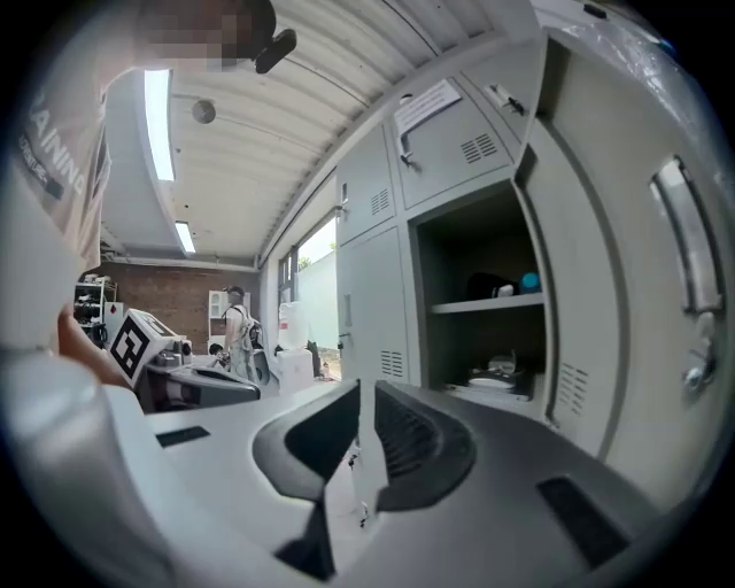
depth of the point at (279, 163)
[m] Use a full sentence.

The estimated depth of the point at (279, 163) from the camera is 1.571 m.

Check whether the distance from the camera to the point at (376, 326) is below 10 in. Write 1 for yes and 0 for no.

0

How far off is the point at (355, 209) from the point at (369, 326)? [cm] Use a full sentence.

Going straight from the point at (369, 326) to the point at (355, 209) covers 39.3 cm.

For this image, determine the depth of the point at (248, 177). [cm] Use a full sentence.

The point at (248, 177) sits 163.8 cm from the camera.

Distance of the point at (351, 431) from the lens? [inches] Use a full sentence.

The z-distance from the camera to the point at (351, 431) is 3.5 in.

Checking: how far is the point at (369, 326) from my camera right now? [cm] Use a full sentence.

From the viewpoint of this photo, the point at (369, 326) is 48.3 cm away.

